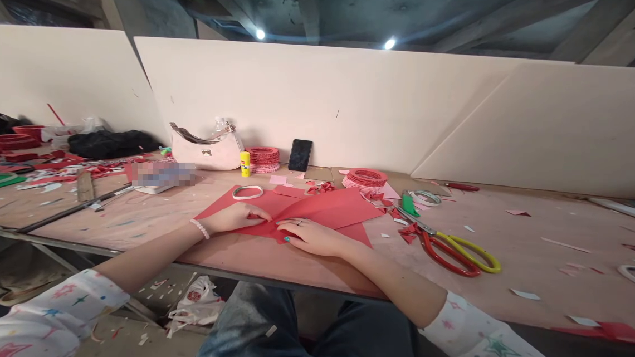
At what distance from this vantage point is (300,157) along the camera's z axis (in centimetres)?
69.8

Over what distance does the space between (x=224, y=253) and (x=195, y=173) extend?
1.377 ft

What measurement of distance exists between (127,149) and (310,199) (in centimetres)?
77.5

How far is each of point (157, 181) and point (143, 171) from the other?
0.168 meters

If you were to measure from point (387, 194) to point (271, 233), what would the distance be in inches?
16.63

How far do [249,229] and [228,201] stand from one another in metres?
0.138

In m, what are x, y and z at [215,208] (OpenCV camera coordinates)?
(-0.249, 0.096, 0.389)

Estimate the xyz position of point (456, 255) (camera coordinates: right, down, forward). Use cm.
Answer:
(27.5, 20.8, 39.4)

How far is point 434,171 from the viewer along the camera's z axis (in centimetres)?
80.4

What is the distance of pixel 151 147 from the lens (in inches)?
27.52

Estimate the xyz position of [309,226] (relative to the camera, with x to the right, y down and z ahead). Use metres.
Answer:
(-0.017, 0.124, 0.338)

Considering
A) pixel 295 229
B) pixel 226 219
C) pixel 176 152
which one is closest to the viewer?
pixel 226 219

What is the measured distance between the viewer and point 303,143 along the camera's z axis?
0.695 meters

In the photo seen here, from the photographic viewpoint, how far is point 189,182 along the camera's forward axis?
514 mm

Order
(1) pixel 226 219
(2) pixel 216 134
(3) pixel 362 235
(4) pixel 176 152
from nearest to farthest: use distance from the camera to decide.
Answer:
(1) pixel 226 219 → (3) pixel 362 235 → (4) pixel 176 152 → (2) pixel 216 134

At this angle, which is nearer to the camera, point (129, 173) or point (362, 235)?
point (362, 235)

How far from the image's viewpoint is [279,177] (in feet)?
2.027

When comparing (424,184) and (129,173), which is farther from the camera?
(424,184)

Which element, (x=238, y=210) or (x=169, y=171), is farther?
(x=169, y=171)

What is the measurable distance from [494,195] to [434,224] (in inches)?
17.79

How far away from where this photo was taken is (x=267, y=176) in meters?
0.611

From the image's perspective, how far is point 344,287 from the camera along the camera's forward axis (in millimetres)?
271

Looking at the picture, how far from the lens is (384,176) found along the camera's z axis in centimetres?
61.1
